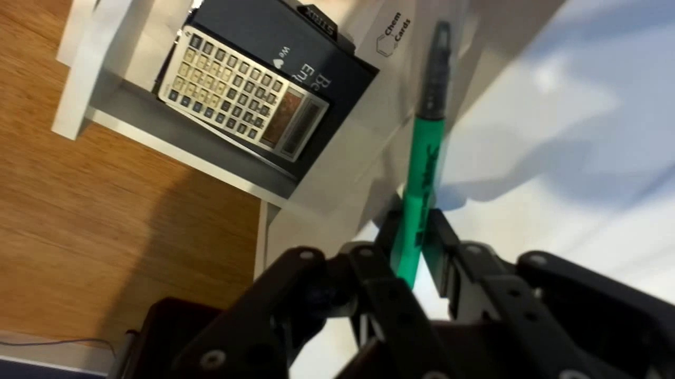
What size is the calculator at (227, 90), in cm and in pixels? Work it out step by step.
Real span ≈ 13.6 cm
Edges: (170, 59), (311, 135)
Span in the image = √((311 − 170)² + (135 − 59)²) = 160 px
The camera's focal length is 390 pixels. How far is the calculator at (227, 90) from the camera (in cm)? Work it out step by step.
Depth = focal length × real span ÷ span in the image = 390 × 13.6 ÷ 160 = 33.1 cm
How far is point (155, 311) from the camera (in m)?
1.169
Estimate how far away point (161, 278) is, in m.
1.174
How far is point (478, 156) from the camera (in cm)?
15.8
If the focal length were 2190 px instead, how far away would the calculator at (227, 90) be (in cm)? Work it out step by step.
Depth = focal length × real span ÷ span in the image = 2190 × 13.6 ÷ 160 = 186.2 cm
